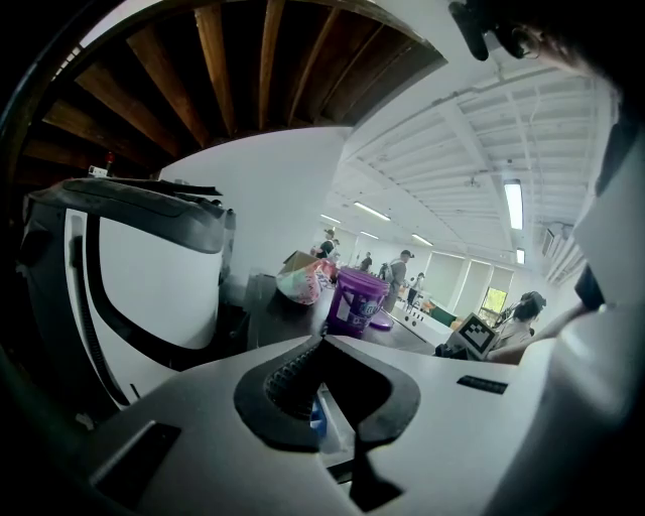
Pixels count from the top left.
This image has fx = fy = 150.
<question>Which is closer to the camera if you compare the point at (363, 180) and the point at (418, 339)?</question>
<answer>point at (418, 339)</answer>
<question>Compute the depth of the point at (289, 301) in camera coordinates. (in m) Digits only.</question>
<answer>0.49</answer>
<question>What is the distance between the camera and the point at (430, 187), in m? Digits only.</question>
<answer>2.21</answer>
<question>So how far away from us is the point at (420, 167) in this picture, in m? Digits only.</question>
<answer>1.83</answer>
